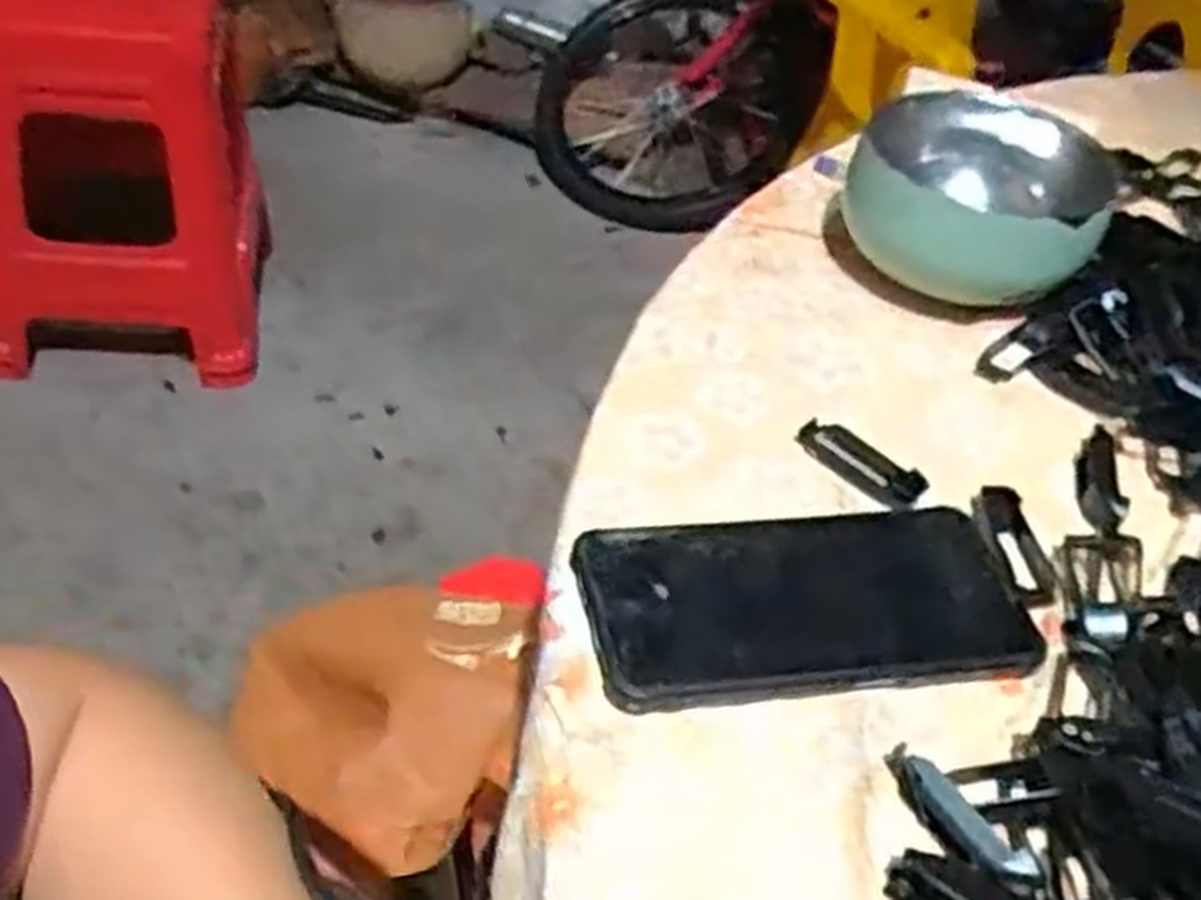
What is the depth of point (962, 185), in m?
0.561
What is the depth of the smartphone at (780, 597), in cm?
43.7
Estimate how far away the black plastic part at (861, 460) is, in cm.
49.4
